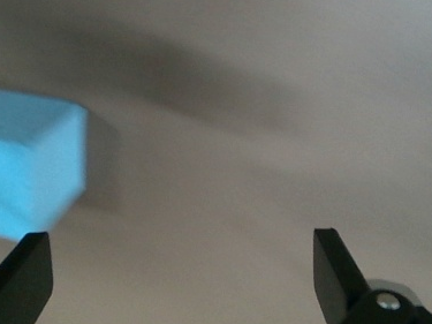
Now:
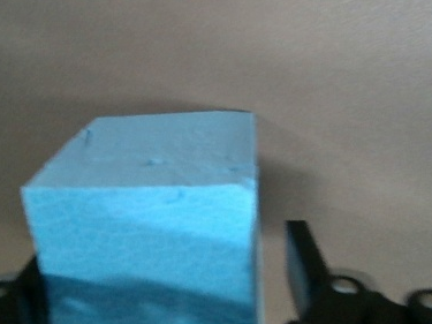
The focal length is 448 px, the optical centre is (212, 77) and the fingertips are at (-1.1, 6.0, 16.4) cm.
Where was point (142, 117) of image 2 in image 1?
[16, 91]
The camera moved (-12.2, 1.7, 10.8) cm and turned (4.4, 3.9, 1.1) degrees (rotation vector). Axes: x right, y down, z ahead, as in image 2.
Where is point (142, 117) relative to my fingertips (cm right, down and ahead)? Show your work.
In image 1: (16, 91)
Lens distortion: small
Without the rotation = (16, 91) rotated by (-4.4, -3.9, -1.1) degrees = (-22, 131)
Disparity in x = -22 − 142 = -164 px
Pixels from centre = -22 − 212 = -234 px
Depth = (focal length × move right − pixels from centre × move ahead) / disparity = (448 × (-12.2) − (-234) × 10.8) / (-164) = (-5465.6 − (-2527.2)) / (-164) = -2938.4 / (-164) = 17.9 cm
Right of the camera = (x − centre x) × depth / focal length = (142 − 212) × 17.9 / 448 = -2.8 cm
Down from the camera = (y − centre y) × depth / focal length = (117 − 77) × 17.9 / 448 = 1.6 cm
From the fingertips = (right, down, depth) − fingertips = (-2.8, 1.6, 17.9) − (-1.1, 6.0, 16.4) = (-1.7, -4.4, 1.5) cm
If I closed now, would that point be between the fingertips? no
